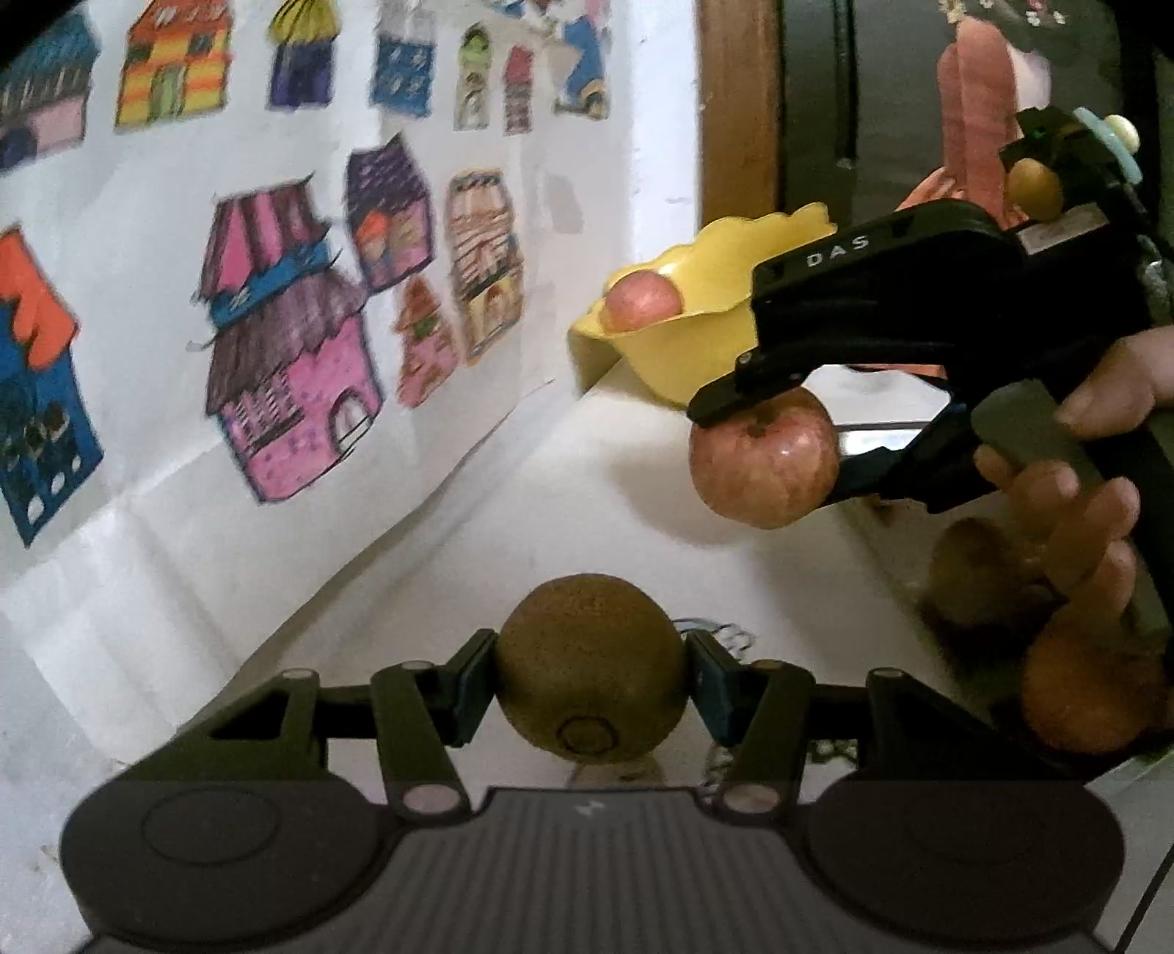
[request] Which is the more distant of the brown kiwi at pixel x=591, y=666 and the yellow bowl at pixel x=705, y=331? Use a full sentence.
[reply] Between the yellow bowl at pixel x=705, y=331 and the brown kiwi at pixel x=591, y=666, the one that lies farther from the camera is the yellow bowl.
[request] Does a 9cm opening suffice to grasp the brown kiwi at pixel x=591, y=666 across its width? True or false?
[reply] True
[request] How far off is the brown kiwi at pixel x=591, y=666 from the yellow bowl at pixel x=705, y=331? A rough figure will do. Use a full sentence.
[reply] The straight-line distance between the yellow bowl at pixel x=705, y=331 and the brown kiwi at pixel x=591, y=666 is 11in.
